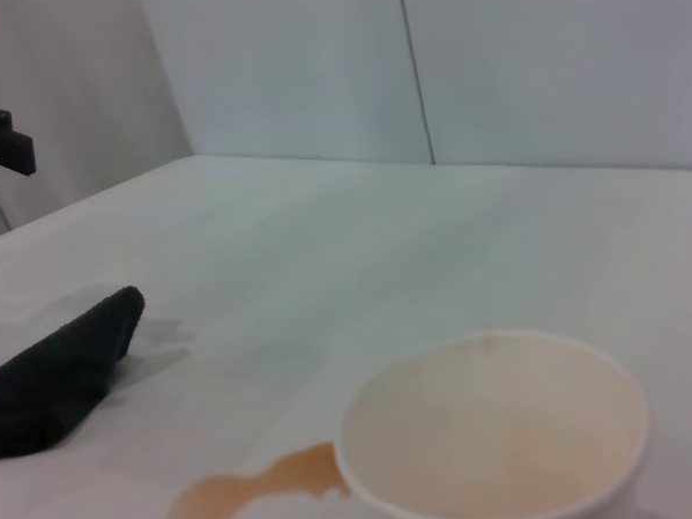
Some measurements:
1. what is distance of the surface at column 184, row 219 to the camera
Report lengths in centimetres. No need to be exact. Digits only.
65
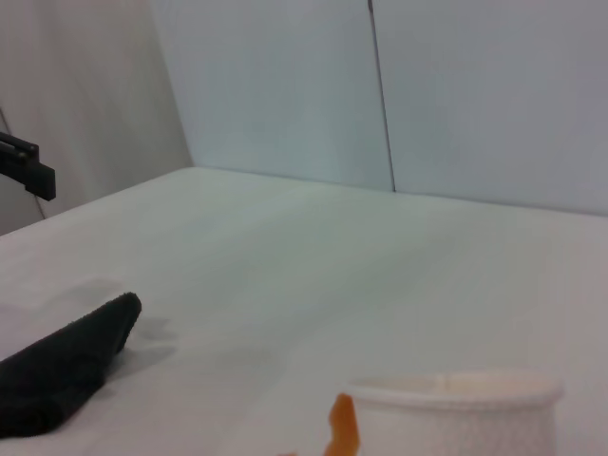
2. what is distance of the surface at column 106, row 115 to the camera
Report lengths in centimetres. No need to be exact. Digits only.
129
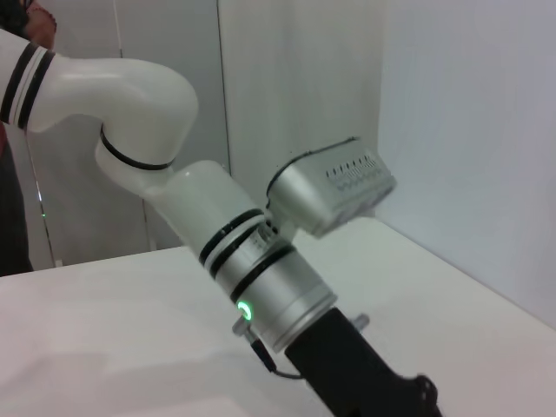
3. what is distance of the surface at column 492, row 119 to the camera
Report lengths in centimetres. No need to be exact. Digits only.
60
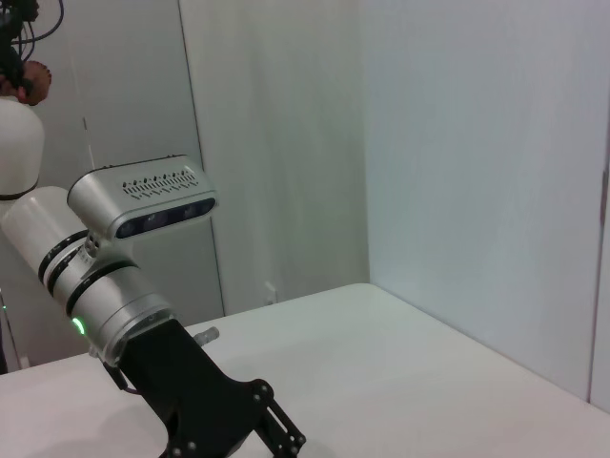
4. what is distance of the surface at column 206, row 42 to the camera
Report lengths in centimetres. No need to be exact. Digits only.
166
